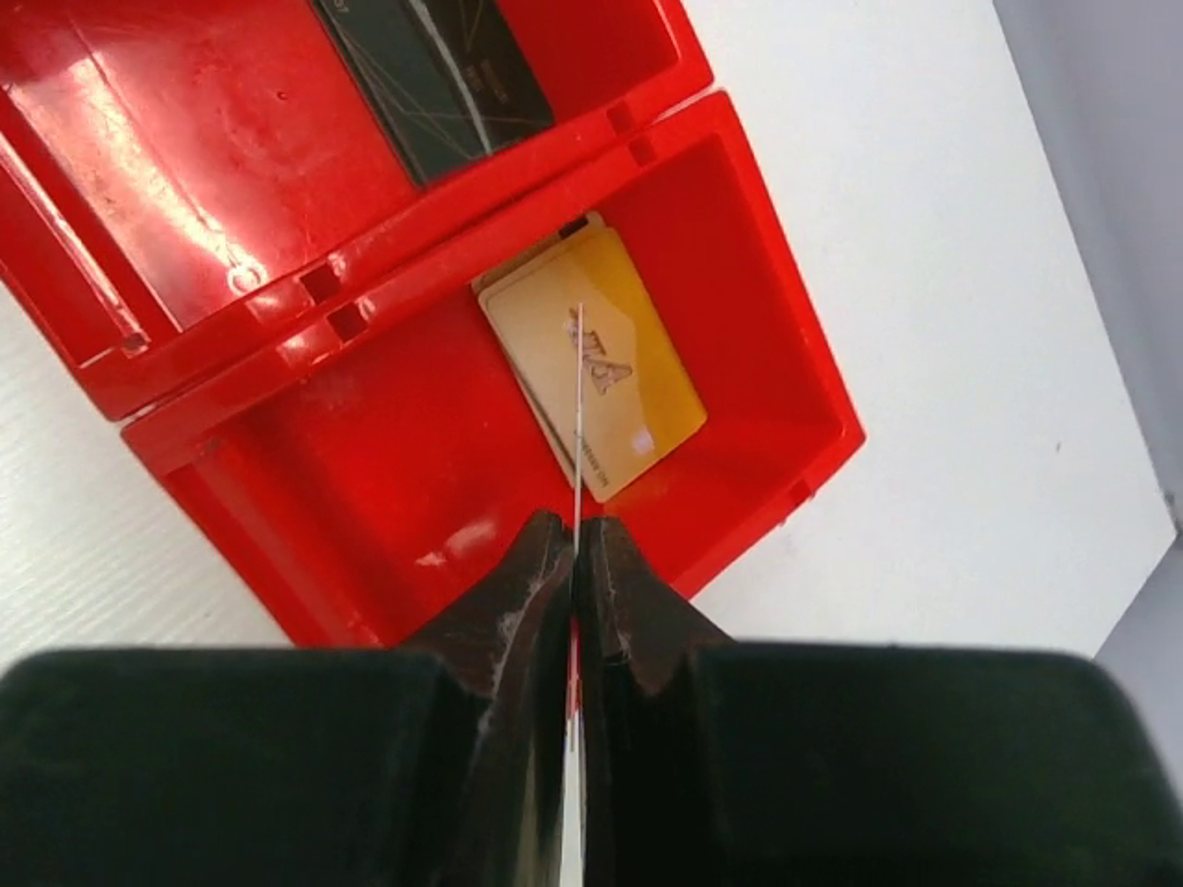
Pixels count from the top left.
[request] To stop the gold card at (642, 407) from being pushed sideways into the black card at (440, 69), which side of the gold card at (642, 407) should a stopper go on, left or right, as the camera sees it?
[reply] left
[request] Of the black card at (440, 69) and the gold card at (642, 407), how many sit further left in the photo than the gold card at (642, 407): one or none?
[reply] one
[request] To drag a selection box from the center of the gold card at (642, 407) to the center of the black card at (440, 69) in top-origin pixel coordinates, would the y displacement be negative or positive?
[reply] negative
